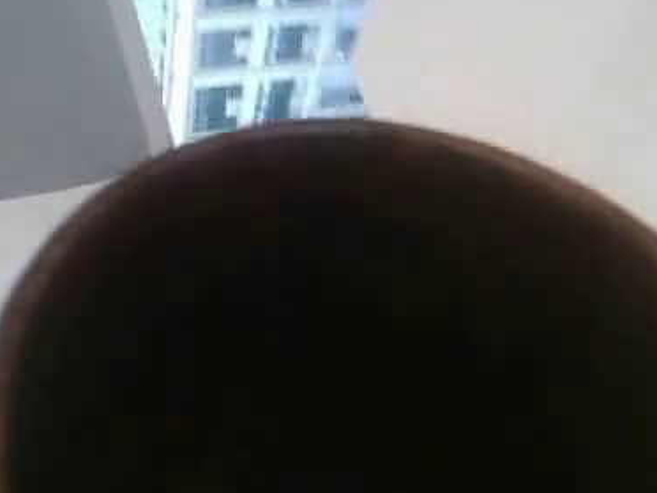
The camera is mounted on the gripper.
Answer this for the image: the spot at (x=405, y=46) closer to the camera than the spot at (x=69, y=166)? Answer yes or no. yes
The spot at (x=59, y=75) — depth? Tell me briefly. Close to 105.4cm.
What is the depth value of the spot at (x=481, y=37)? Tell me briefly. Roughly 52.0cm.
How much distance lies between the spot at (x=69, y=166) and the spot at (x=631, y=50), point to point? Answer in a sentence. I get 76.8cm.
